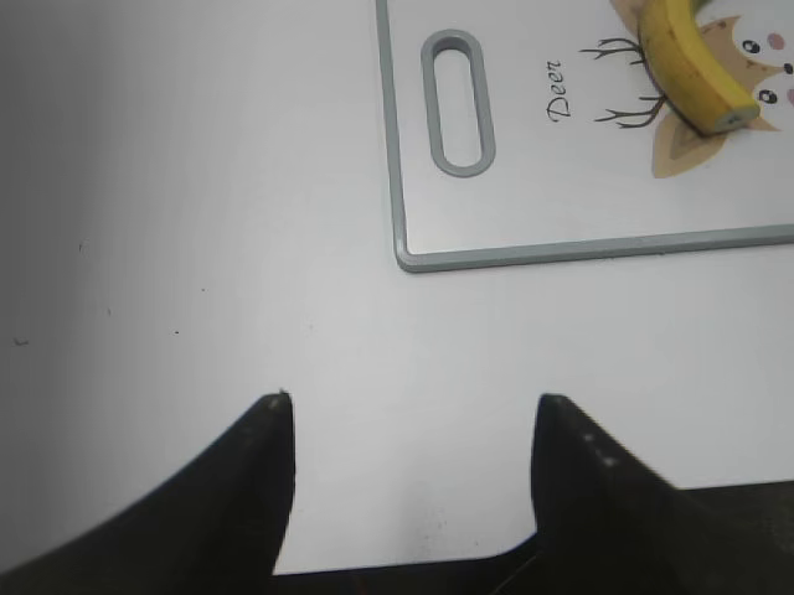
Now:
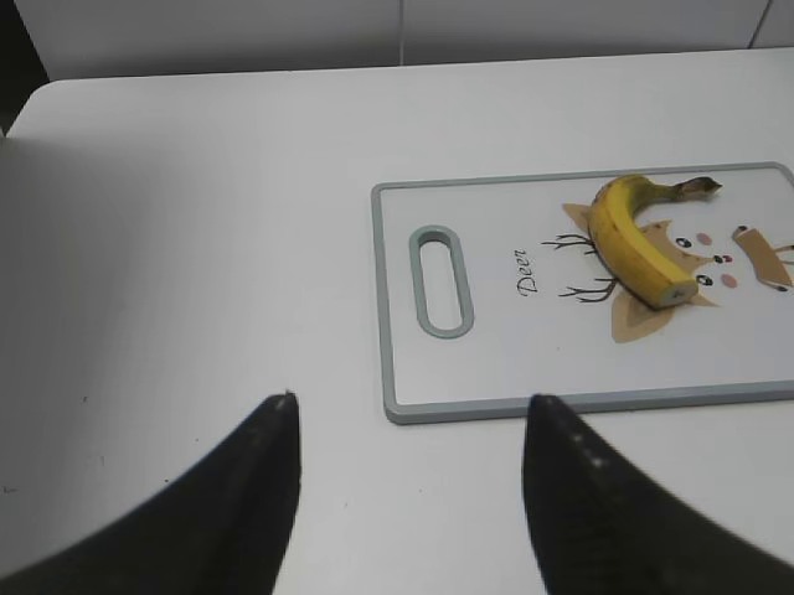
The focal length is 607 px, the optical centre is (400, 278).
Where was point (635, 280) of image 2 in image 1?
[687, 102]
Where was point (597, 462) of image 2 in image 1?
on the gripper
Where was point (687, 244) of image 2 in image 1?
[755, 49]
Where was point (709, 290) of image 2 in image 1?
[771, 110]
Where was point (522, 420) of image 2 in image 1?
[542, 268]
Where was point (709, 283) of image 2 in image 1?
[772, 100]
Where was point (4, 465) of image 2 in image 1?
[10, 317]
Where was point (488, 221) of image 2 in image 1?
[517, 21]
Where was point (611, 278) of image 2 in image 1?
[658, 96]
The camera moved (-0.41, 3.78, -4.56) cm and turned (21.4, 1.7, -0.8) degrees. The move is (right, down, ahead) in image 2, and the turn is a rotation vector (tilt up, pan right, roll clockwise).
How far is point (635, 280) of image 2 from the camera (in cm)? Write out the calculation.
Match in image 1: (687, 102)
Lens distortion: small
With the camera's turn undone = (687, 102) rotated by (-21.4, -1.7, 0.8) degrees = (657, 338)
Disparity in y = 338 - 280 = 58 px
Pixels from centre = 338 - 278 = 60 px
Depth = (focal length * move down - pixels from centre * move ahead) / disparity = (607 * 3.78 - 60 * (-4.56)) / 58 = (2294.46 - (-273.6)) / 58 = 2568.06 / 58 = 44.3 cm
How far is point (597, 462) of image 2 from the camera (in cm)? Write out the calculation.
Match in image 1: it moves with the camera, so can't triangulate
Depth: about 9.0 cm
